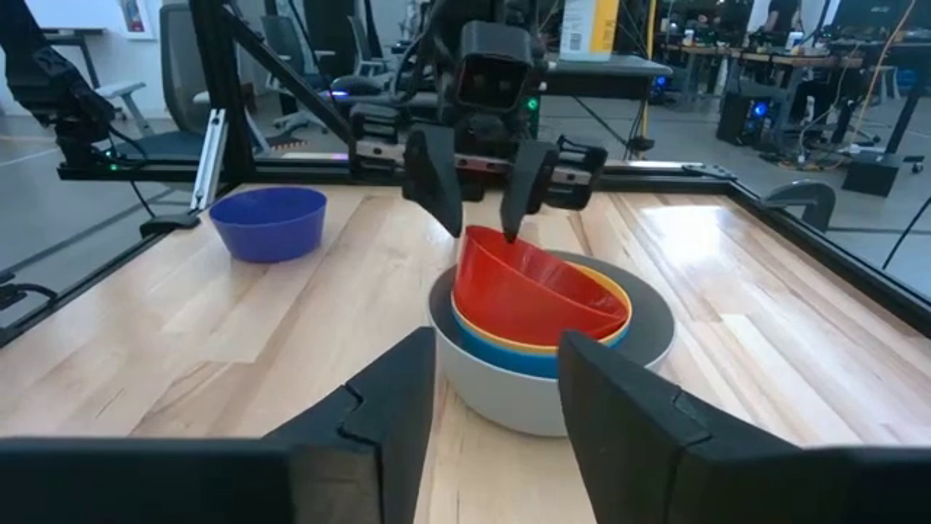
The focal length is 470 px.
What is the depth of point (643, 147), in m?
1.188
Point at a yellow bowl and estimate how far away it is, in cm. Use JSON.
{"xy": [597, 275], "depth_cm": 30.3}
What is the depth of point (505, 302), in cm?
24.6
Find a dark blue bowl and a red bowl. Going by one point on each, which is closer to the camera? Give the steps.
Dark blue bowl: at (264, 240), depth ≈ 45.1 cm
Red bowl: at (528, 297), depth ≈ 24.3 cm
Depths: 24.3 < 45.1
Closer to the camera: red bowl
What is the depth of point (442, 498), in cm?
24.3
